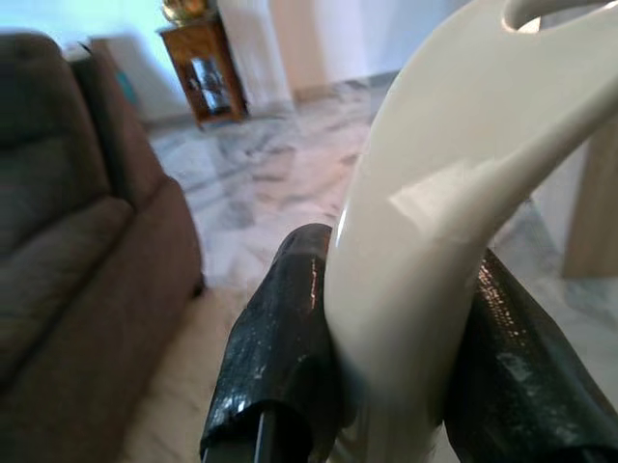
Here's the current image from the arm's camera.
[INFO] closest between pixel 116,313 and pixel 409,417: Pixel 409,417
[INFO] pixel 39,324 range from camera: 33.0 inches
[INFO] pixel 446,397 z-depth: 2.5 inches
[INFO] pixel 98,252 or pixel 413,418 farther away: Pixel 98,252
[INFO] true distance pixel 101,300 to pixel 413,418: 38.7 inches
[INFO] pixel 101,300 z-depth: 35.5 inches
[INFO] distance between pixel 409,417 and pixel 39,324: 39.1 inches
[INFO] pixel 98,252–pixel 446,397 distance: 38.9 inches
